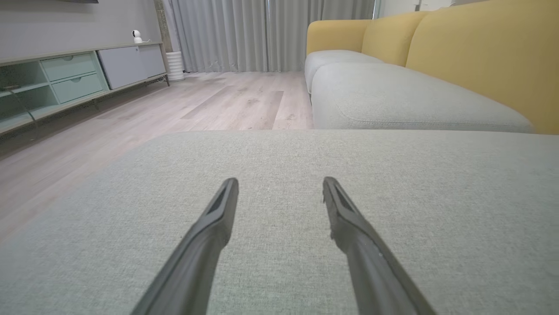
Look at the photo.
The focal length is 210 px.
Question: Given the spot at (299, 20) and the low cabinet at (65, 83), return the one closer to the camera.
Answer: The low cabinet at (65, 83).

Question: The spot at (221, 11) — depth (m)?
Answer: 3.099 meters.

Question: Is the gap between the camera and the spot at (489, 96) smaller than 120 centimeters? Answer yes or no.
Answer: Yes.

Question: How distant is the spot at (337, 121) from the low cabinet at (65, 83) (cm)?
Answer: 191.4 centimeters.

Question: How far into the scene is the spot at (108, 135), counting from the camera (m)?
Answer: 1.358 meters.

